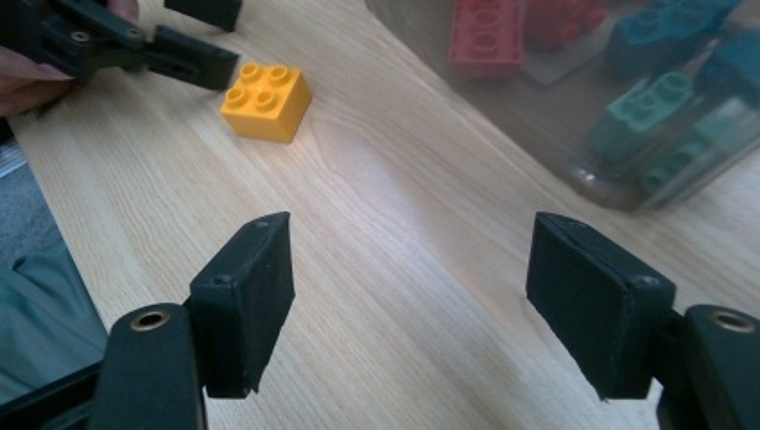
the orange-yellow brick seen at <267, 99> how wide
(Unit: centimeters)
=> 3.8cm
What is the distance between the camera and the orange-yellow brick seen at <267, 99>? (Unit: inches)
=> 7.2in
